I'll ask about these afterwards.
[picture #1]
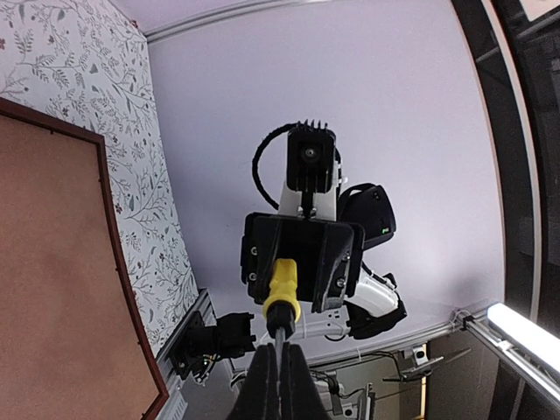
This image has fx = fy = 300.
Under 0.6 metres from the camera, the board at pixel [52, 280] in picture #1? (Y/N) Y
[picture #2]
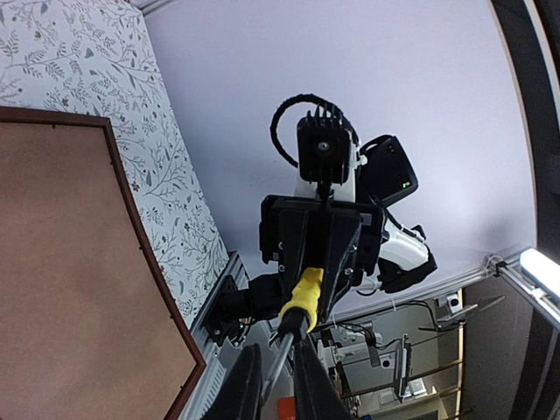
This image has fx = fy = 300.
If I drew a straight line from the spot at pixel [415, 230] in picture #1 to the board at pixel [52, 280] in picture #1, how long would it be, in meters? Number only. 0.807
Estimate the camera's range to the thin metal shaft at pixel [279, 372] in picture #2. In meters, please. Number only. 0.075
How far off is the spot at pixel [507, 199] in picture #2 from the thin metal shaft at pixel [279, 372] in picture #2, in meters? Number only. 0.927
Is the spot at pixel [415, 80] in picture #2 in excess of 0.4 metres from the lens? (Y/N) Y
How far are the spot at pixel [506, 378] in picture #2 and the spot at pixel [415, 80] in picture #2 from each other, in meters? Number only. 3.784
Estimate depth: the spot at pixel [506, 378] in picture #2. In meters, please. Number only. 2.410
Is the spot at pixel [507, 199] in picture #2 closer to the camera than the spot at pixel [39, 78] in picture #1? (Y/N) N
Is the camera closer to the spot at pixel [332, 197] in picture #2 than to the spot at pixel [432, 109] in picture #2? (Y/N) Y
